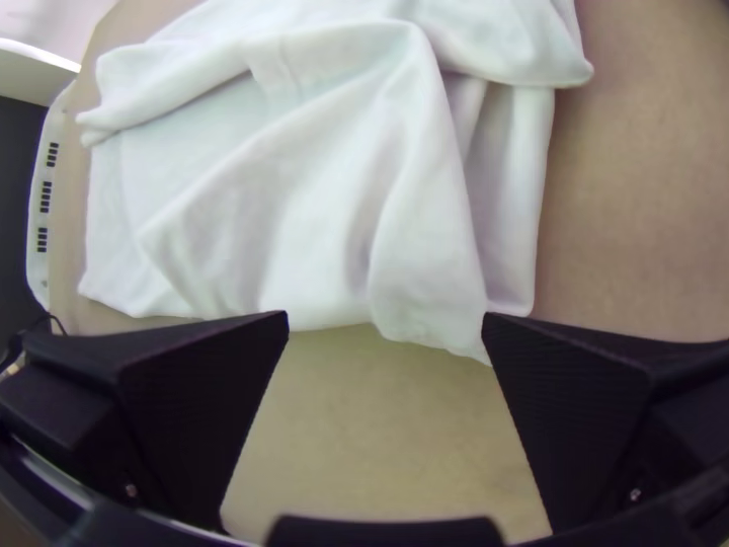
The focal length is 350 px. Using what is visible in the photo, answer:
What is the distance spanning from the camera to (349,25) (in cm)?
14.1

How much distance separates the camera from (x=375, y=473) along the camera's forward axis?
7.82 inches

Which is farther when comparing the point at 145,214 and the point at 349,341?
the point at 145,214

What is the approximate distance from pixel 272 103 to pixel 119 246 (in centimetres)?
25.5

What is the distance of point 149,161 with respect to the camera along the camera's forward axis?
11.07 inches

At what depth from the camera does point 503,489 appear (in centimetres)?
16.4

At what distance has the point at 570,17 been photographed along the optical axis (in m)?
0.110

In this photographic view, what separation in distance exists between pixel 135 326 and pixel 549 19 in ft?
1.375

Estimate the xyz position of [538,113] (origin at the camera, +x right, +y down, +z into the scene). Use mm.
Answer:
(75, -67, 125)

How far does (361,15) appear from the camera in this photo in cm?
13.7

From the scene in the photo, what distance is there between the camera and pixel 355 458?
8.02 inches

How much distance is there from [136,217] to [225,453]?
0.311m

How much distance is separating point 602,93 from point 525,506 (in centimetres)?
23.6

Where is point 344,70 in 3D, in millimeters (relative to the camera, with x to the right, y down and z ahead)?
(-12, -108, 164)

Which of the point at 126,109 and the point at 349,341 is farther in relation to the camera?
the point at 126,109

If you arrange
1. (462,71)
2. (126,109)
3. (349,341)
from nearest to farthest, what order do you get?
(462,71) → (349,341) → (126,109)

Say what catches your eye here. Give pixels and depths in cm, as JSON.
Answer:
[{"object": "shirt", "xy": [305, 204], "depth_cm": 15.2}]

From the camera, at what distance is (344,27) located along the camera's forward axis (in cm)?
14.3
